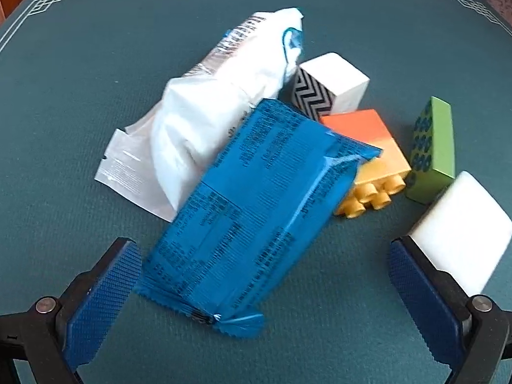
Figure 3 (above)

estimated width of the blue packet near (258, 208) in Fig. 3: 48 mm
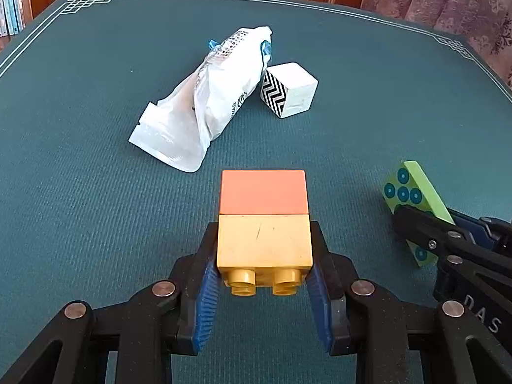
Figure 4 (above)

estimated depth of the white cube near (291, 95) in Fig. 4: 223 mm
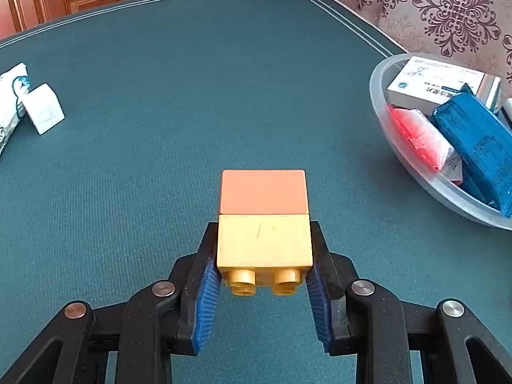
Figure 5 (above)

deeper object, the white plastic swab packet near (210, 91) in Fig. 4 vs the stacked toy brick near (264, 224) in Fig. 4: the white plastic swab packet
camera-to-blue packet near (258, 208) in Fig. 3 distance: 107 mm
